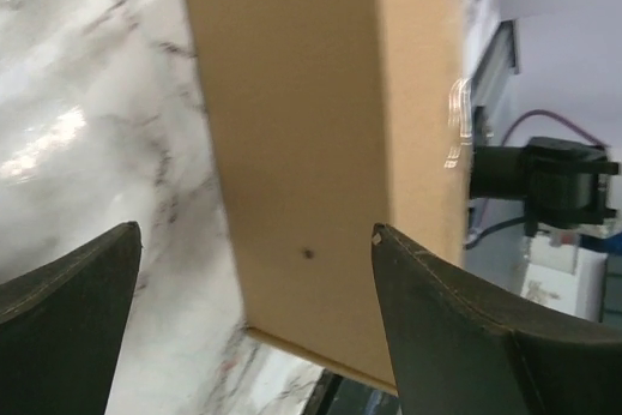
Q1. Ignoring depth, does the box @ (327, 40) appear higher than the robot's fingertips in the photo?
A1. Yes

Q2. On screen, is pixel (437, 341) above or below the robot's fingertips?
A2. Below

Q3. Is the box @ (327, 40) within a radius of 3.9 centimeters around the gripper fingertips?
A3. No

